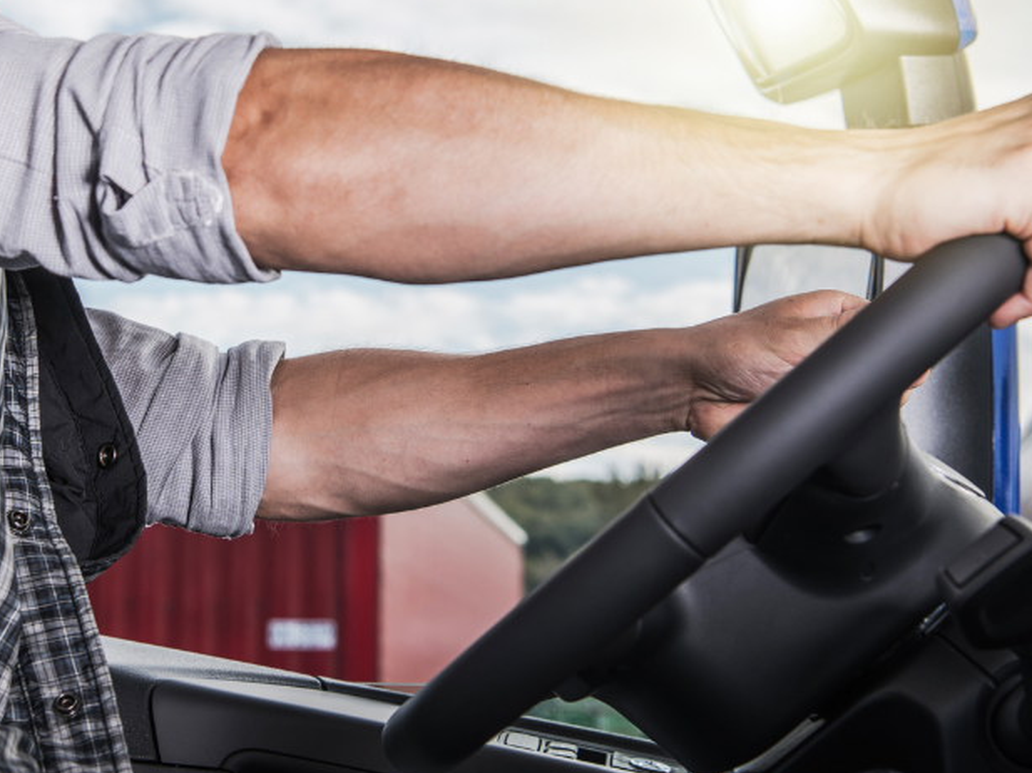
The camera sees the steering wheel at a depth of 31 inches.
